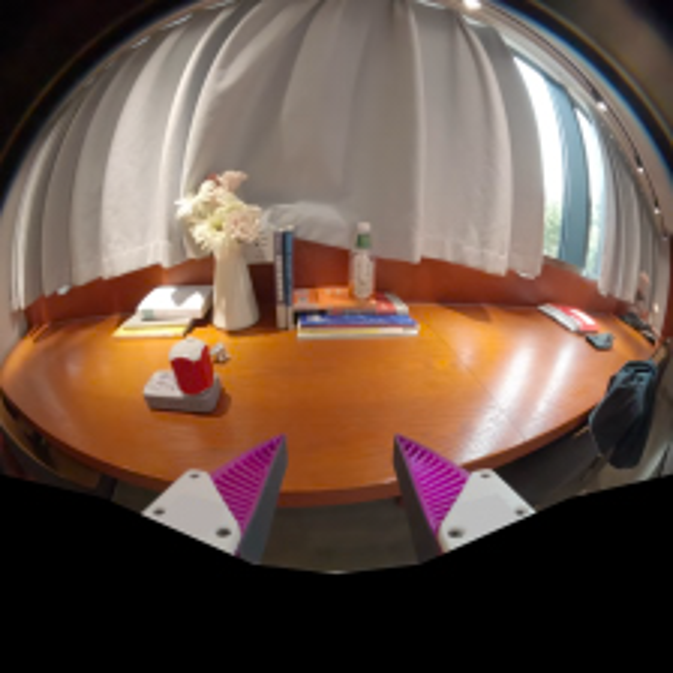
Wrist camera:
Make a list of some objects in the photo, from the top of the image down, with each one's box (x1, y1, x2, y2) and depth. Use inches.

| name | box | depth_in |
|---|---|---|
| flower bouquet | [177, 171, 261, 330] | 19.0 |
| plastic bottle | [349, 222, 376, 300] | 24.4 |
| white flower vase | [213, 243, 258, 330] | 24.1 |
| book | [135, 285, 213, 321] | 24.7 |
| book | [291, 285, 409, 315] | 27.3 |
| book | [297, 312, 418, 330] | 25.3 |
| book | [120, 312, 192, 330] | 23.5 |
| book | [111, 324, 189, 340] | 23.0 |
| red and white box | [168, 336, 213, 394] | 13.0 |
| gray box | [144, 370, 222, 412] | 14.1 |

